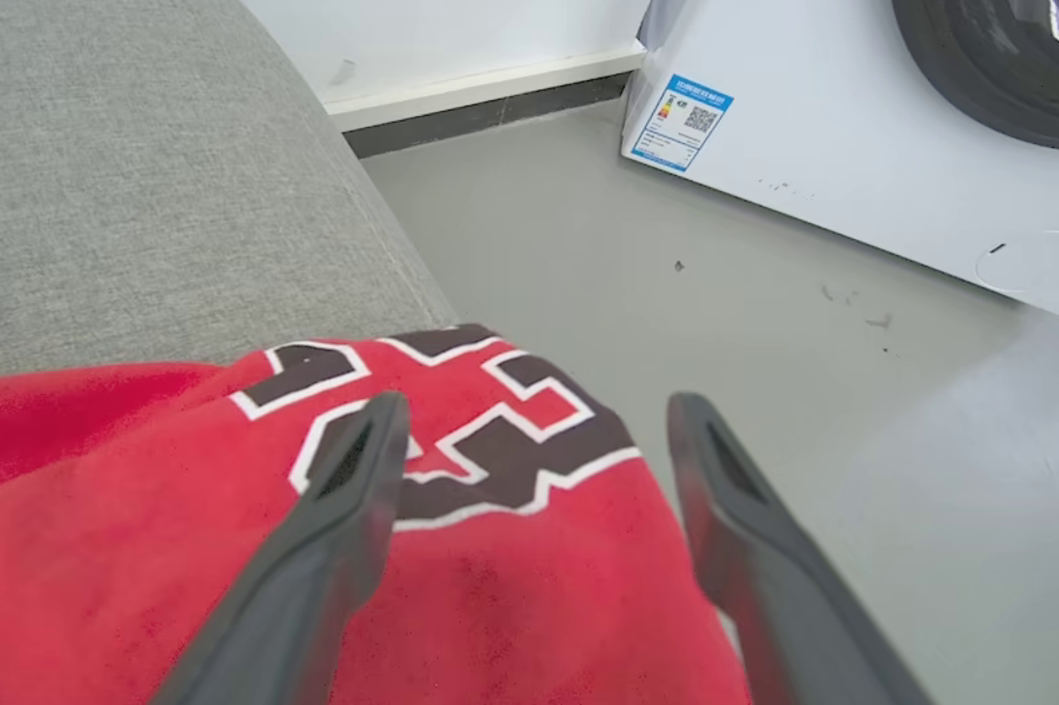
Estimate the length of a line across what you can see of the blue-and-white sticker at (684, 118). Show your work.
True size ≈ 12.3 cm
Opposite edges: (656, 166), (703, 86)
Size in pixels = √((703 - 656)² + (166 - 86)²) = 93 px
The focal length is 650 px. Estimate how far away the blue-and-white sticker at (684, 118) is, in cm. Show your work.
Distance from the camera = focal length · true size / size in pixels = 650 · 12.3 / 93 = 86.0 cm
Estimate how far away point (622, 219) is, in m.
0.883
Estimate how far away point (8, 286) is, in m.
0.166
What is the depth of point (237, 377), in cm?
15.6
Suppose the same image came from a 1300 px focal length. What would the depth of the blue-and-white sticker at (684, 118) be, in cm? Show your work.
Distance from the camera = focal length · true size / size in pixels = 1300 · 12.3 / 93 = 171.9 cm
